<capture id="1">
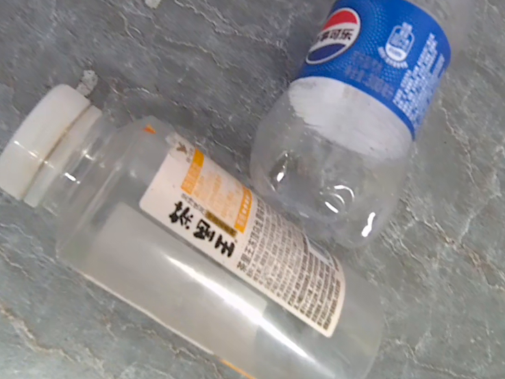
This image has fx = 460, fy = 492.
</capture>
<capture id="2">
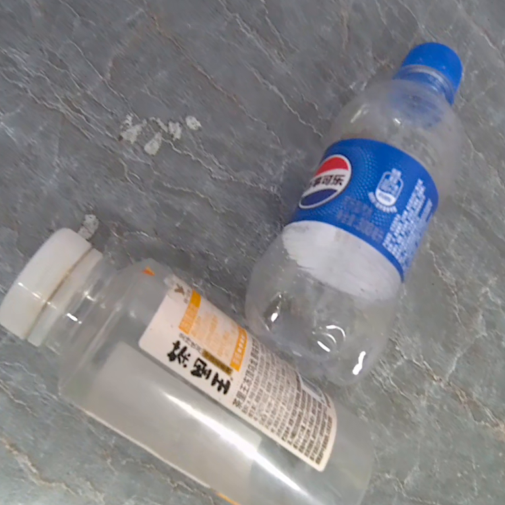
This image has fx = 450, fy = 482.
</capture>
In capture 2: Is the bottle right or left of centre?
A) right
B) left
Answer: B
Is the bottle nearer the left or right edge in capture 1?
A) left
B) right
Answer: A
